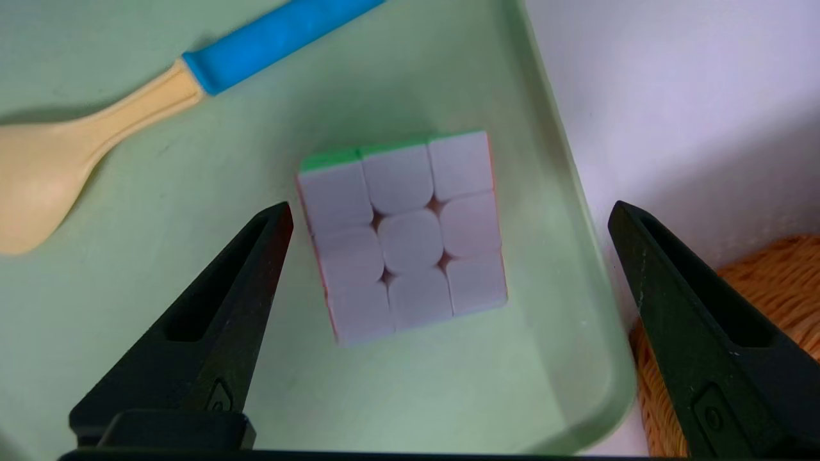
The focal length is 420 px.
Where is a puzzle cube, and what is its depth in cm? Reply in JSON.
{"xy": [403, 243], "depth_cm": 12.0}
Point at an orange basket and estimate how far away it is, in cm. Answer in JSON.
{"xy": [769, 281], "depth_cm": 20.4}
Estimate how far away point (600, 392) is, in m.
0.22
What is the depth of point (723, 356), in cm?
7.6
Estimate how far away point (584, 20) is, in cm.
18.0
